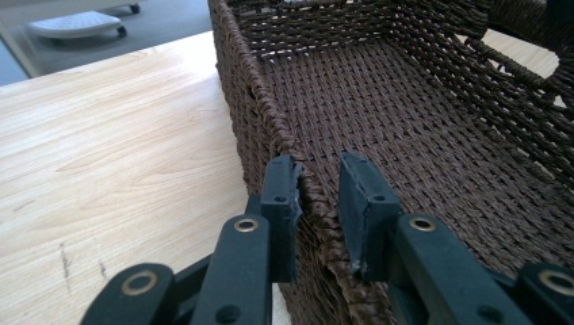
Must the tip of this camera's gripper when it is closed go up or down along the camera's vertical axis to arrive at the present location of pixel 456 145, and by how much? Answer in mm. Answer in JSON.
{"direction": "up", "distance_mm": 23}

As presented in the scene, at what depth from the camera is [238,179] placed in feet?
0.851

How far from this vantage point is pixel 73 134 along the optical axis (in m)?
0.291

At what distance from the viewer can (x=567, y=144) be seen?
25.0 cm

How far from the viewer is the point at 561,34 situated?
242 mm

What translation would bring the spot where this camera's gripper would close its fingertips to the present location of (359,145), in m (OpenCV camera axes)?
(0.060, -0.022, 0.168)

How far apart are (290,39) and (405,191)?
238mm

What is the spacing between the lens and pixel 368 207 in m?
0.077

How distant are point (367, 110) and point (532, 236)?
0.179 metres

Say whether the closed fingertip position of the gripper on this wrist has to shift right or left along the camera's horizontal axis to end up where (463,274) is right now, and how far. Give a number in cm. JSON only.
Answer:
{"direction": "right", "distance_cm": 2.3}

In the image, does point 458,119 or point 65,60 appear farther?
point 65,60

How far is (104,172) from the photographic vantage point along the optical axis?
25.9 cm

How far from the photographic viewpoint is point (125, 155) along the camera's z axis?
0.901 feet

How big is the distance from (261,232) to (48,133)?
0.325 meters

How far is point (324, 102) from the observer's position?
0.321 metres

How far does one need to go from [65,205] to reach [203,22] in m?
1.843

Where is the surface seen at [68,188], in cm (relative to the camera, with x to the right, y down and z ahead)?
(-18.4, 2.3, 24.6)

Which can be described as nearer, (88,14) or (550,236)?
(550,236)

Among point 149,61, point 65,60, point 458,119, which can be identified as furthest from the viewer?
point 65,60

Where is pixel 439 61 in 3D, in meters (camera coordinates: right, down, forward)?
(0.186, -0.122, 0.353)

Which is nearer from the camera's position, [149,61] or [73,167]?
[73,167]

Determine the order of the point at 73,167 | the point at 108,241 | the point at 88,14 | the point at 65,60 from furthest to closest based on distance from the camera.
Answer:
1. the point at 88,14
2. the point at 65,60
3. the point at 73,167
4. the point at 108,241

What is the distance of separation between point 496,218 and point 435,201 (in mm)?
49

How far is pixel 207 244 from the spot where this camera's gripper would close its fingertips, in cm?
13.6

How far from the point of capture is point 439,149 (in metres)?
0.285

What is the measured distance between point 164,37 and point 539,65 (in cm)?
172.9

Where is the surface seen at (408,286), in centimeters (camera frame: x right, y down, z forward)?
(2.9, 2.9, 6.9)
